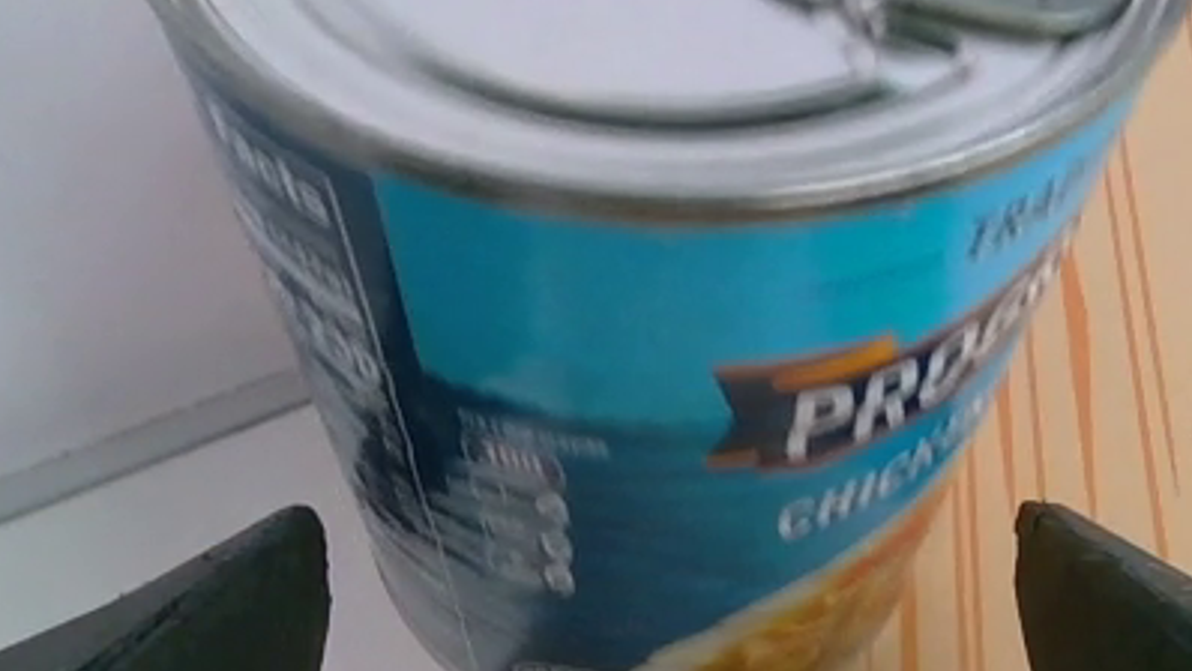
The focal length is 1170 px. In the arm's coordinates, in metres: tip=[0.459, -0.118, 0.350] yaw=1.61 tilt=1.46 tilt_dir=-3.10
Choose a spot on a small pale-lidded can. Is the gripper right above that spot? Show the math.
Small pale-lidded can: at (666, 43)
Where the gripper would land: (667, 536)
Gap right in the image ≈ 0.007 m
Gap up in the image ≈ -0.003 m
Image right, in the arm's axes = (cos(yaw), sin(yaw)) = (cos(1.61), sin(1.61)) = (-0.039, 0.999)
Image up, in the arm's axes = (-sin(yaw), cos(yaw)) = (-0.999, -0.039)
Move = gap right × image right + gap up × image up = 0.007 × (-0.039, 0.999) + (-0.003) × (-0.999, -0.039) = (0.003, 0.007) m
Target = tip + move = (0.459, -0.118) + (0.003, 0.007) = (0.462, -0.111) m
Distance to move = √(0.003² + 0.007²) = 0.008 m
Lined up (within 0.02 m)? 0.008 < 0.02, so yes
